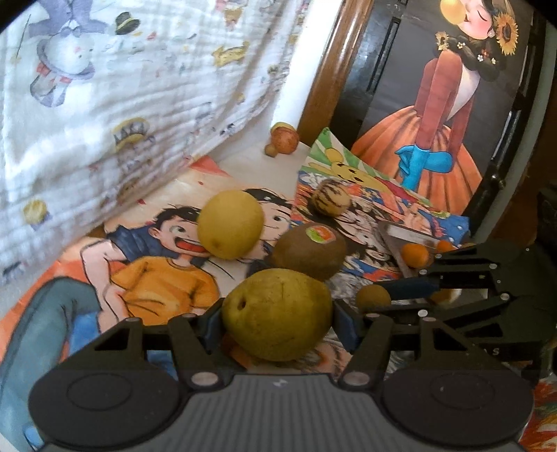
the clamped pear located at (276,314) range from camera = 11.6 cm
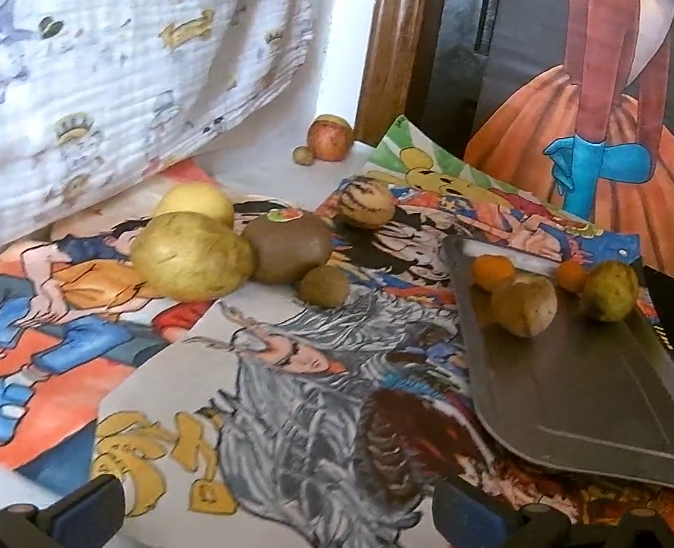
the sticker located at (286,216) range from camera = 30.6 cm
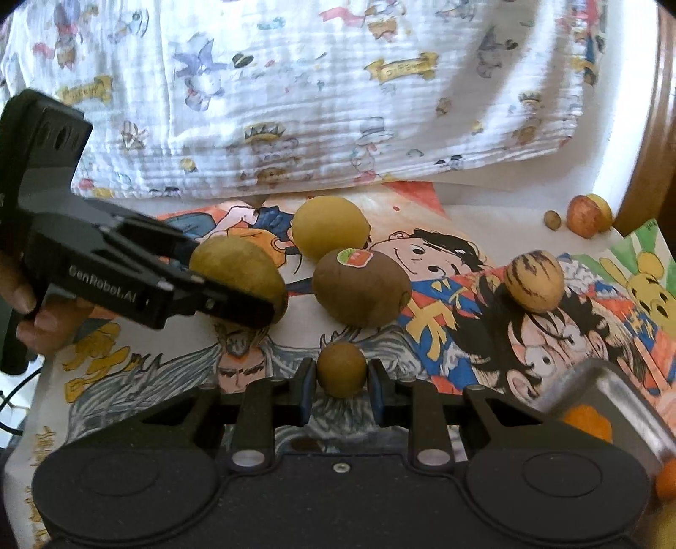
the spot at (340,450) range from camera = 14.3 cm
